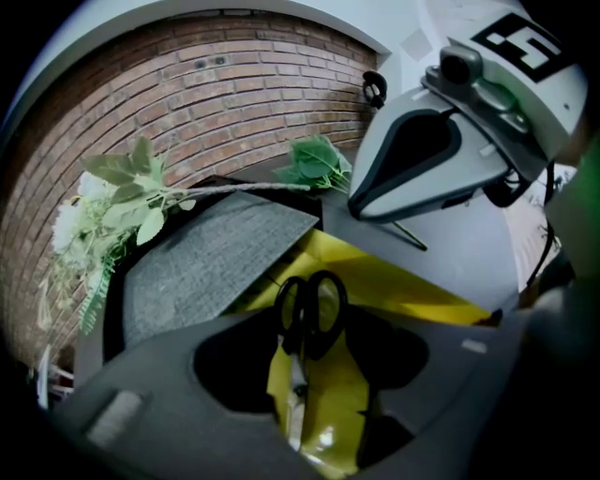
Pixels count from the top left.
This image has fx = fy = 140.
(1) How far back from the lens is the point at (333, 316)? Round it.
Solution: 11 cm.
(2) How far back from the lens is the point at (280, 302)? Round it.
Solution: 12 cm.
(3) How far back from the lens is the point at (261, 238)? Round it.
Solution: 11 cm.
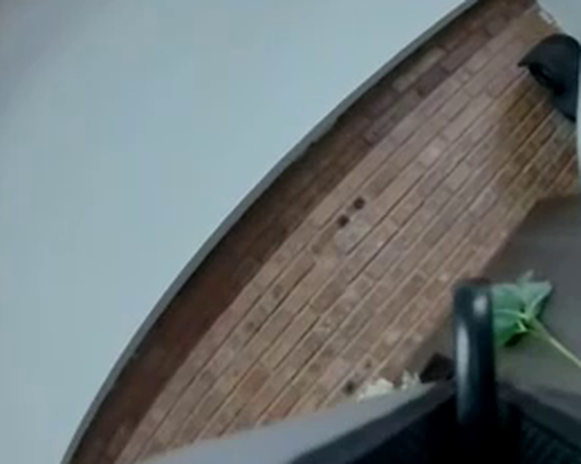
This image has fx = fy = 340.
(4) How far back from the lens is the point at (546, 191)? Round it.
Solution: 91 cm.
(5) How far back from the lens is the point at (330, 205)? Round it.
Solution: 105 cm.
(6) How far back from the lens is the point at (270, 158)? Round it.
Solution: 94 cm.
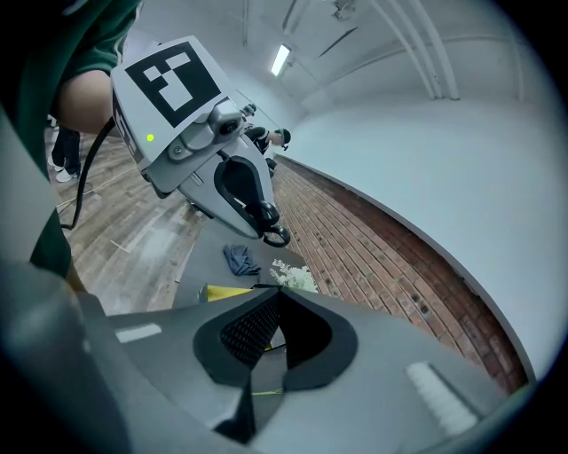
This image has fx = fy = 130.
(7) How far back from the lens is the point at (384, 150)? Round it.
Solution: 84 cm.
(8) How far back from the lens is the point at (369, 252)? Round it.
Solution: 74 cm.
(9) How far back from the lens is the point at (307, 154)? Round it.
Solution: 189 cm.
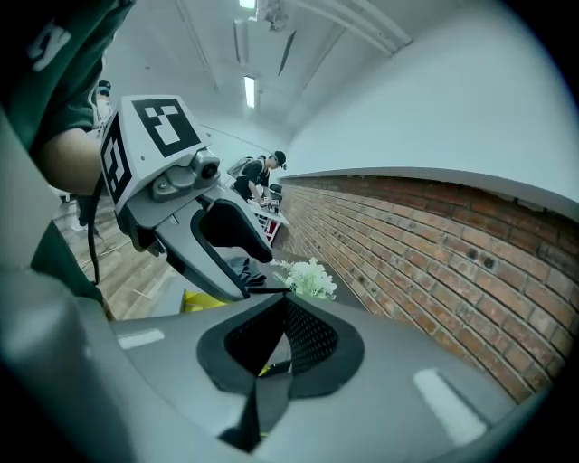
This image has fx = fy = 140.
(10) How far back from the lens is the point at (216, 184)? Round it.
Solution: 15 cm.
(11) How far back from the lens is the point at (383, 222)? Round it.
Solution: 67 cm.
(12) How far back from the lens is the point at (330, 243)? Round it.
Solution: 104 cm.
